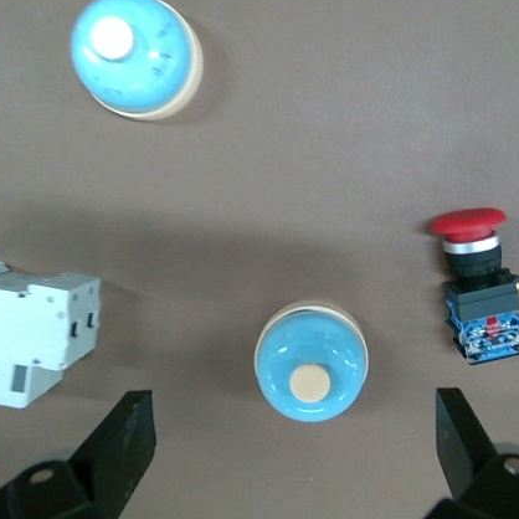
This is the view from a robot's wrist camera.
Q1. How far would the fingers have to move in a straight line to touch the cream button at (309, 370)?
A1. about 77mm

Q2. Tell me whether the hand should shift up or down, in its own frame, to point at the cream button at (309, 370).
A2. down

